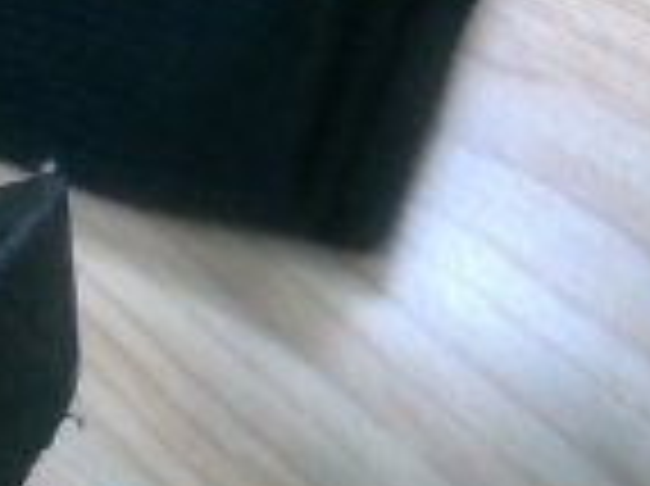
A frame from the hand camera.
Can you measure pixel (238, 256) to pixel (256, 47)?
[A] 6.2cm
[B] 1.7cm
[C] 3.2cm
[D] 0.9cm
C
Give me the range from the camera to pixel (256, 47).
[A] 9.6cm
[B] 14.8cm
B
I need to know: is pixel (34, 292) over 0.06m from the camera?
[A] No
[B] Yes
B
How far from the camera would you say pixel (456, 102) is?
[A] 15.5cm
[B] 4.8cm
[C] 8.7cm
A
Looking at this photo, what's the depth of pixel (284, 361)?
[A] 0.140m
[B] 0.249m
A
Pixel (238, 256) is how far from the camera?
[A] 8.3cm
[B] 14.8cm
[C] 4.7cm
B
